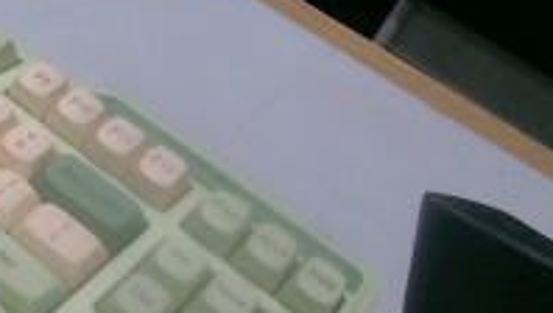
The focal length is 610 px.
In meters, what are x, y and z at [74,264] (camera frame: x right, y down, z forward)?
(-0.059, 0.031, 0.168)

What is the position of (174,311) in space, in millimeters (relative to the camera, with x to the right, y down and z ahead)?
(-30, 46, 176)

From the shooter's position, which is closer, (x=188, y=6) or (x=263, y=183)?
(x=263, y=183)

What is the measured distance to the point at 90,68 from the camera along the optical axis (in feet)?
0.991

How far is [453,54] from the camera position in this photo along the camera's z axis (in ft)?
5.549

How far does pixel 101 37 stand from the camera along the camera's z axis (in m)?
0.327

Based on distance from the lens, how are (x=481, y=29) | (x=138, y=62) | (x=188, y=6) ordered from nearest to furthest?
1. (x=138, y=62)
2. (x=188, y=6)
3. (x=481, y=29)

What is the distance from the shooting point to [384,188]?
33.6 centimetres

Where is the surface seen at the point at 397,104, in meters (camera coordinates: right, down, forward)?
(0.074, -0.032, 0.415)

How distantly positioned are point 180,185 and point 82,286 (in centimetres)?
5.3

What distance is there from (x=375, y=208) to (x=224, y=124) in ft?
0.283

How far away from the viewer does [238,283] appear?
0.609 ft

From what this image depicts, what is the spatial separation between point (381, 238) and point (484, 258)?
21.5 cm

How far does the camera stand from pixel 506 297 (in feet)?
0.277

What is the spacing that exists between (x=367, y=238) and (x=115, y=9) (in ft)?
0.643

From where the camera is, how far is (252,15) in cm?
42.7

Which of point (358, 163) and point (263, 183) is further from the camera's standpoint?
point (358, 163)

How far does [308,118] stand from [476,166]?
0.365 ft

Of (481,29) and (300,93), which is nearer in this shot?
(300,93)

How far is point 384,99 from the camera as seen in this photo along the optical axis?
41.3 cm

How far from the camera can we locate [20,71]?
22.6 centimetres

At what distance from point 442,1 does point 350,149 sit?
140.0 cm

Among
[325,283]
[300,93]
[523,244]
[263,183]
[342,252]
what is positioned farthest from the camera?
[300,93]
